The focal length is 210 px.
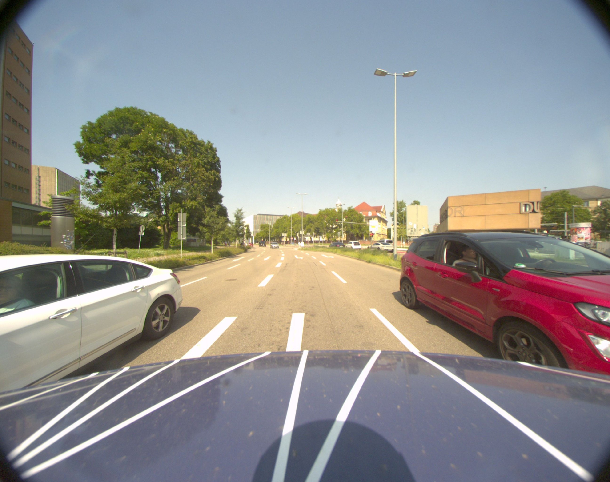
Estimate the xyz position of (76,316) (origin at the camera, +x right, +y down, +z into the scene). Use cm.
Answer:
(-249, 79, 232)

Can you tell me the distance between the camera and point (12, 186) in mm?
34862

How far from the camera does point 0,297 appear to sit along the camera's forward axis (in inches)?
74.0

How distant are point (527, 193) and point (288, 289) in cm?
3375

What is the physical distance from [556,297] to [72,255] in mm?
19673

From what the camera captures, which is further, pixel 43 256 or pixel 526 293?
pixel 43 256

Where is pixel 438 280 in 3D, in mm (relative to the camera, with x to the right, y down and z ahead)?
(2158, 607, 3505)

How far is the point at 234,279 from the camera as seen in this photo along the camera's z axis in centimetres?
1007

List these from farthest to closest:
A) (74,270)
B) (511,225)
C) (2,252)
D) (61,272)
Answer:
1. (511,225)
2. (2,252)
3. (74,270)
4. (61,272)

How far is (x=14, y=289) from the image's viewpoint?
2.01 metres

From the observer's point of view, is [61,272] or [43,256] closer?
[61,272]

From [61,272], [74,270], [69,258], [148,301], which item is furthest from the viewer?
[69,258]

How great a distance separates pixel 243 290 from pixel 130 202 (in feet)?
24.3

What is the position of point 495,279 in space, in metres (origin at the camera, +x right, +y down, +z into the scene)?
(3.04, 0.58, 3.44)

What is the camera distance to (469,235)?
3139cm

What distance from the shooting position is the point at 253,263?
58.0ft

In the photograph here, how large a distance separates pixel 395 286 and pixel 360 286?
1183 mm

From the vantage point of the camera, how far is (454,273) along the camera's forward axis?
143 inches

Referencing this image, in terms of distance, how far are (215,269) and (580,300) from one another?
48.4 feet

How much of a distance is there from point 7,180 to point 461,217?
226ft

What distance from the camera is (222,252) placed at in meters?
23.6

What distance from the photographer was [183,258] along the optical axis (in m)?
16.4

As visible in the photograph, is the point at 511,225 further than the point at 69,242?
Yes
